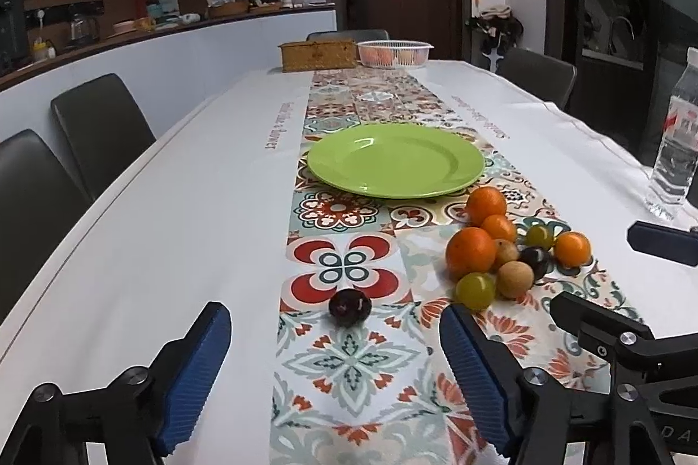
Query: If I crop a thin strip at a time from the right side, which of the green fruit at (x=475, y=290) or the dark fruit at (x=349, y=305) stays in the picture longer?
Result: The dark fruit.
Query: Suppose the robot picks up the green fruit at (x=475, y=290), then the dark fruit at (x=349, y=305). Which way does its hand move between the picks, right or left?
Result: Left.
